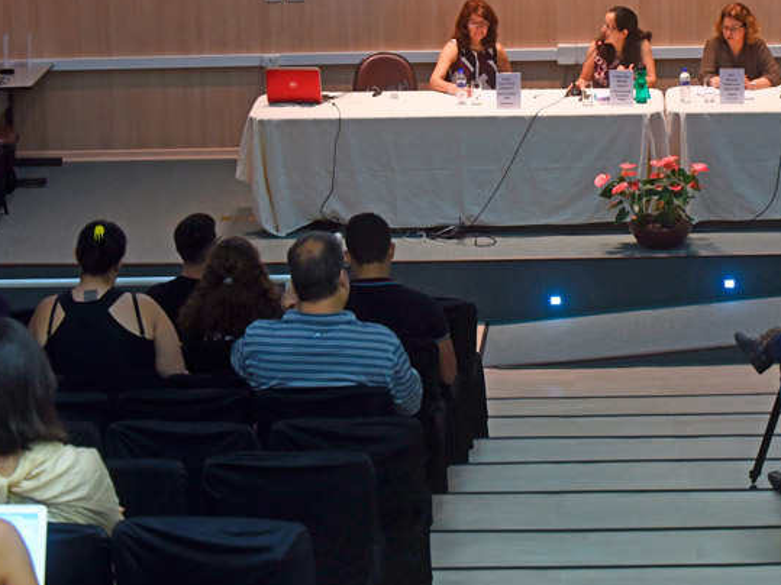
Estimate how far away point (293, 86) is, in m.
8.266
